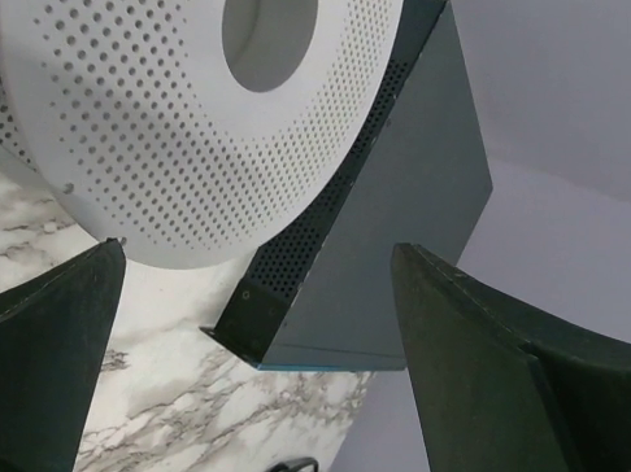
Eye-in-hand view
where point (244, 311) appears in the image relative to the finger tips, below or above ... below
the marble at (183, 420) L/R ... left
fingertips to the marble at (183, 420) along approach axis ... 1.0in
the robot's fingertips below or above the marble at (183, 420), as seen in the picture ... above
